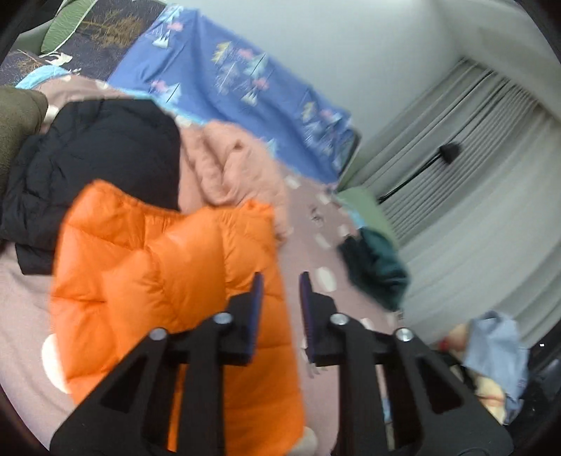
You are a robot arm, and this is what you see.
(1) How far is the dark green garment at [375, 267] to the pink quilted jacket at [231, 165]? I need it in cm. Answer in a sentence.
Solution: The direct distance between the dark green garment at [375, 267] and the pink quilted jacket at [231, 165] works out to 47.3 centimetres.
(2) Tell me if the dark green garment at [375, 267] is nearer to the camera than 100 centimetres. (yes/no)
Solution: yes
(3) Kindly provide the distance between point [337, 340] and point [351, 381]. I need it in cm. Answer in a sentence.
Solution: As the crow flies, point [337, 340] to point [351, 381] is 2.3 centimetres.
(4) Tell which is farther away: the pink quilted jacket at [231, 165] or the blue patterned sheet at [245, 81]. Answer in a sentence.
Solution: Of the pink quilted jacket at [231, 165] and the blue patterned sheet at [245, 81], the one farther from the camera is the blue patterned sheet.
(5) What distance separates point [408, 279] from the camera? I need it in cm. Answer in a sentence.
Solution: Seen from the camera, point [408, 279] lies at a depth of 59.7 centimetres.
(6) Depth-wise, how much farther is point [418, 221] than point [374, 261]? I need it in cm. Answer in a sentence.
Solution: The depth of point [418, 221] exceeds that of point [374, 261] by 63.5 centimetres.
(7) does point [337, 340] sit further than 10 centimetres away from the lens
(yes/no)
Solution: no
